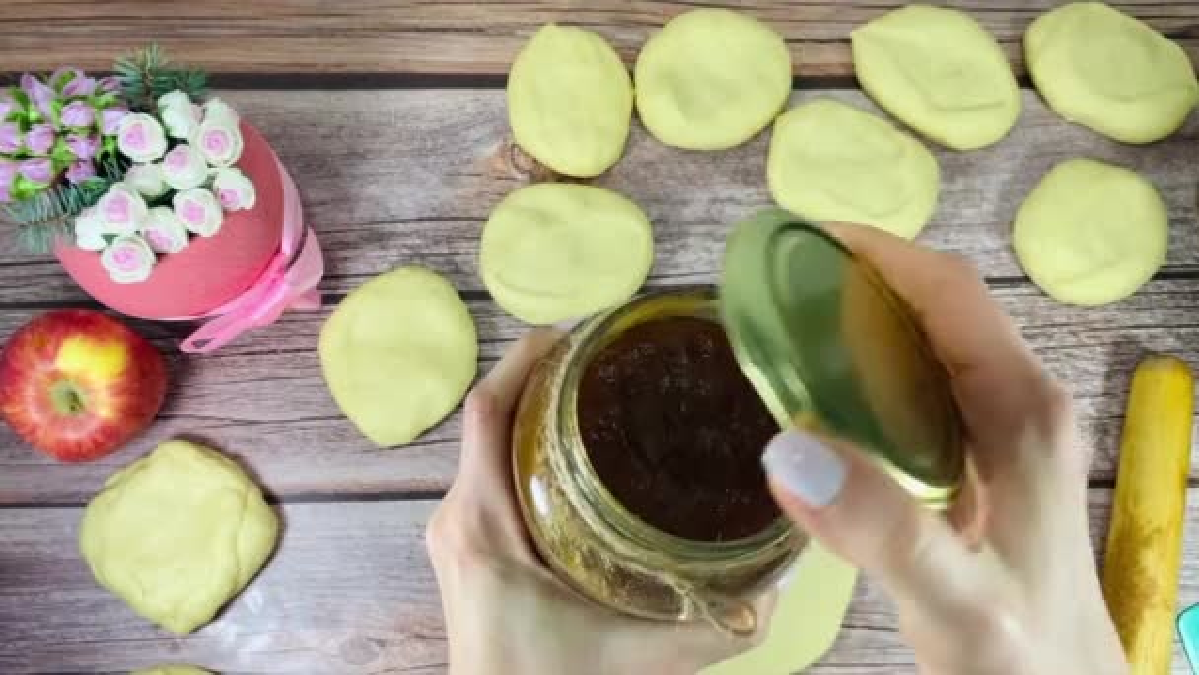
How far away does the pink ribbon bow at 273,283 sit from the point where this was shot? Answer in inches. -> 28.9in
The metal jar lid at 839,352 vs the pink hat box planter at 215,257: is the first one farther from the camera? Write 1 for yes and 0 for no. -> 0
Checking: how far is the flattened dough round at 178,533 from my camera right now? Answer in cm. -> 75.8cm
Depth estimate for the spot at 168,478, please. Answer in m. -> 0.760m
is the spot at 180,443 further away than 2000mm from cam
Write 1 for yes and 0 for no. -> 0
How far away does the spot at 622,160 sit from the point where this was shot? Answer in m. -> 0.793m
